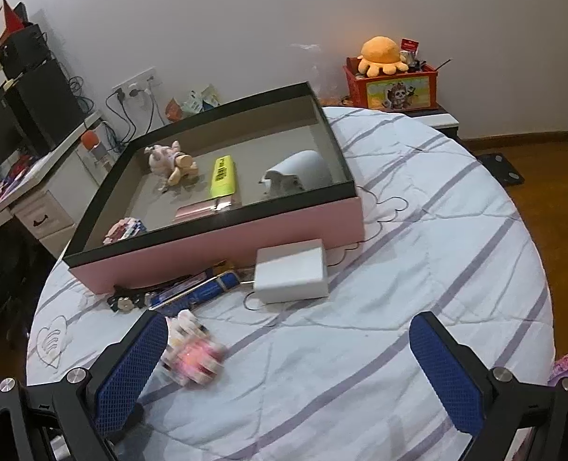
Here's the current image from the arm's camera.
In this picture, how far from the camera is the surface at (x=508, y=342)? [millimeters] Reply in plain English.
Looking through the camera, the surface at (x=508, y=342) is about 133 mm away.
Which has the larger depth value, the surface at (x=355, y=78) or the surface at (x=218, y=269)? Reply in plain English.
Comparing the surface at (x=218, y=269) and the surface at (x=355, y=78), the more distant object is the surface at (x=355, y=78).
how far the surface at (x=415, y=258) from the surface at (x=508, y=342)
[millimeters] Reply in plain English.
The direct distance between the surface at (x=415, y=258) and the surface at (x=508, y=342) works out to 95 mm.
